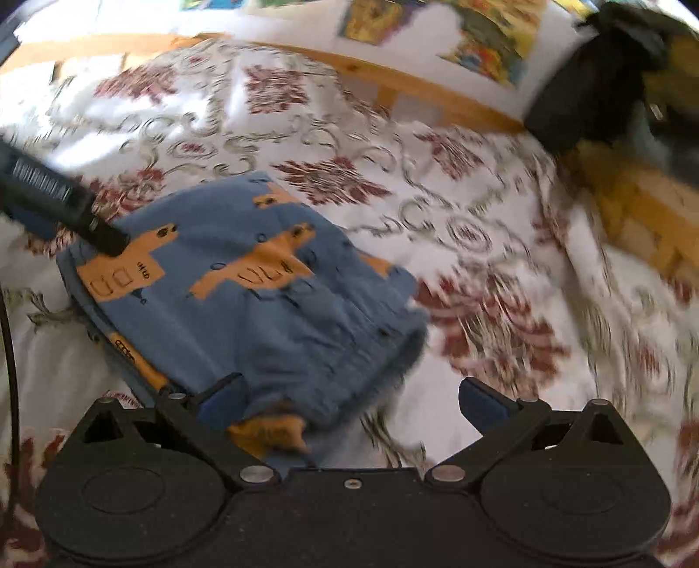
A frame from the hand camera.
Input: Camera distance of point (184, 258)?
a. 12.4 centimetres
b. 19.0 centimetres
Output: b.
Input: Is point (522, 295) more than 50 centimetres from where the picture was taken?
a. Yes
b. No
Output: b.
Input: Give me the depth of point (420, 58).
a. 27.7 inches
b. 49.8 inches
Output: a.
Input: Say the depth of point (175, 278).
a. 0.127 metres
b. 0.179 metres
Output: b.
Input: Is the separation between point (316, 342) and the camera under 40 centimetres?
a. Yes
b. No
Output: a.
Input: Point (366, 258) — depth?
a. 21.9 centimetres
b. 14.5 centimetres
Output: a.
